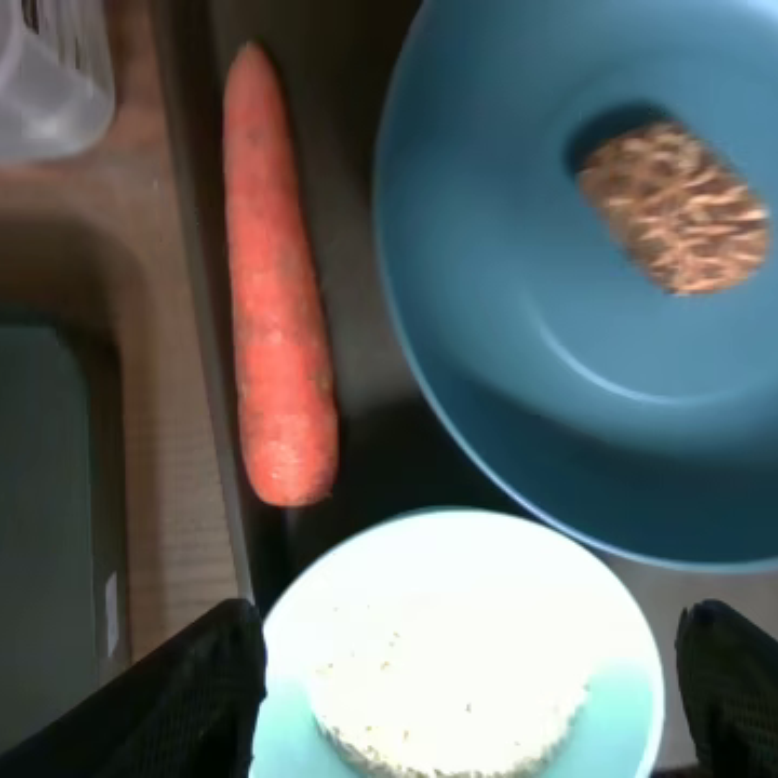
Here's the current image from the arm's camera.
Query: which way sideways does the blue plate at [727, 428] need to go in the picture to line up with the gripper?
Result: Left.
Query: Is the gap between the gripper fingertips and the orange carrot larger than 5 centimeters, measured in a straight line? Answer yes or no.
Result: Yes.
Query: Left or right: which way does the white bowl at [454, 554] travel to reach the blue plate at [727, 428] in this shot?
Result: Right.
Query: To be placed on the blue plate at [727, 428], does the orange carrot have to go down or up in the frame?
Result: Down.
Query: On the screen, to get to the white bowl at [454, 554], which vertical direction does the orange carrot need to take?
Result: Down.
